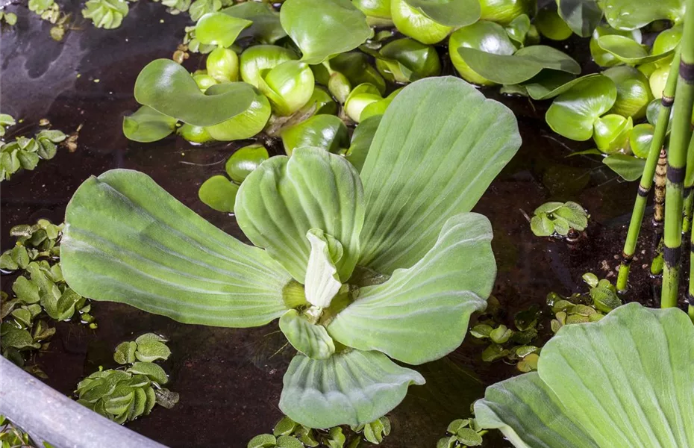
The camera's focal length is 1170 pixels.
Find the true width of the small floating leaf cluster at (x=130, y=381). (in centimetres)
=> Around 3.1 cm across.
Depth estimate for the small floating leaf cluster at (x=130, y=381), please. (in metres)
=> 0.539 m.
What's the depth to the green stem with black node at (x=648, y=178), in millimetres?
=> The depth is 509 mm.
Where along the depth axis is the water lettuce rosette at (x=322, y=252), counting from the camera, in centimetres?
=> It's 50.7 cm away.
